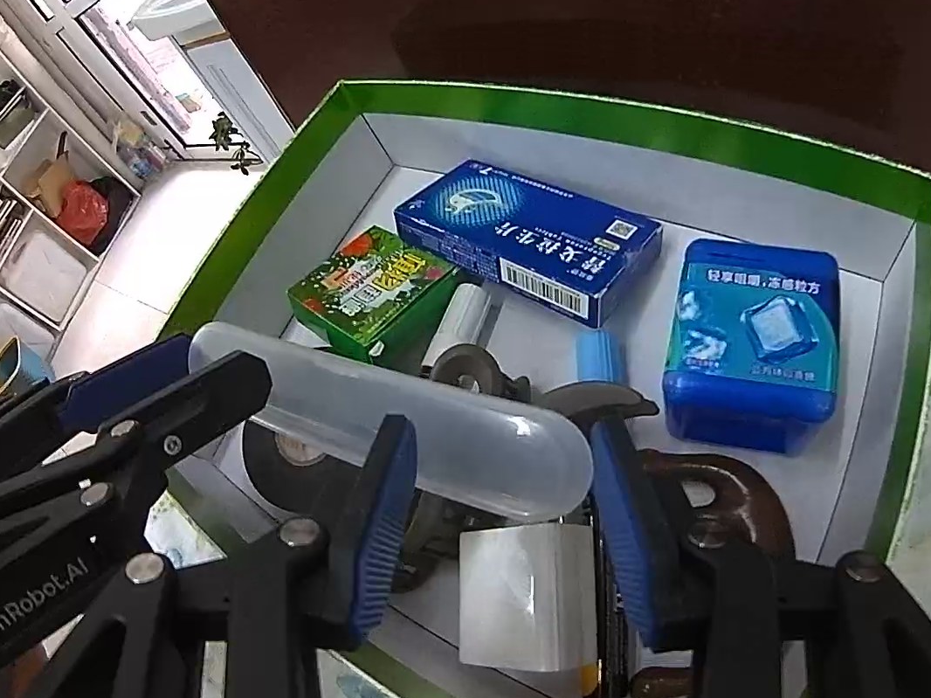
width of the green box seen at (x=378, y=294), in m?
about 0.06 metres

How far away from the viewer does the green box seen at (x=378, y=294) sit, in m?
about 0.22 metres

